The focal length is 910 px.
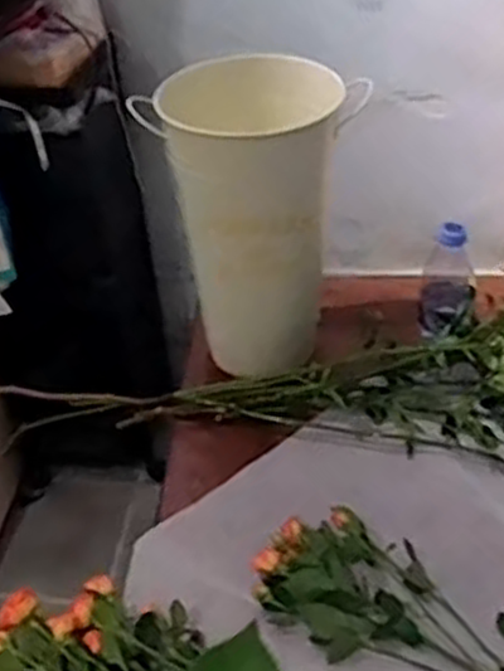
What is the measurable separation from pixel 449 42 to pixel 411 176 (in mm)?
268

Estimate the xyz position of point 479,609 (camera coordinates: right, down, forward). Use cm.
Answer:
(20.1, 24.3, 83.9)

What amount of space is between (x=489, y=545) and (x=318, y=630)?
7.78 inches

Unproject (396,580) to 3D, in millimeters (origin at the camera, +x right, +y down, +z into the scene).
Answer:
(130, 222, 850)

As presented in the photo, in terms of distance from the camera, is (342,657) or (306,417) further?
(306,417)

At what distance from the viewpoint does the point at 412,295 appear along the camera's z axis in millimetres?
1194

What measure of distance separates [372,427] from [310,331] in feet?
0.509

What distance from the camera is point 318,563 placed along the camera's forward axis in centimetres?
85.8

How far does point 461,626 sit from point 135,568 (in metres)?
0.310

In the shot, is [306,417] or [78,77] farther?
[78,77]

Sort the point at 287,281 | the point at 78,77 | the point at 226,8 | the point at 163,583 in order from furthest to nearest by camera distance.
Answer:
the point at 226,8
the point at 78,77
the point at 287,281
the point at 163,583

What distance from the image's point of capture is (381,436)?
1.025 m

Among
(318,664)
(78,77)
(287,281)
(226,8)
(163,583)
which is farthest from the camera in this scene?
(226,8)

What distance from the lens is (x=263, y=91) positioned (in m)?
1.041

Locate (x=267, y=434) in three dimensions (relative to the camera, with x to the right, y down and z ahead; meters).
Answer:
(0.017, 0.113, 1.054)

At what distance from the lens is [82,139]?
1.557m

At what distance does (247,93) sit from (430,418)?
426 mm

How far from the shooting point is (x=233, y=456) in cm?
104.3

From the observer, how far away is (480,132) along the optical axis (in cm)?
186.1

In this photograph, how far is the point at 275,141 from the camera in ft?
2.898

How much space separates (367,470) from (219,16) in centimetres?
102.6

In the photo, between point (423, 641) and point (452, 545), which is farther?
point (452, 545)

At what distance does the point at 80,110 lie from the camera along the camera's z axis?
1529 mm
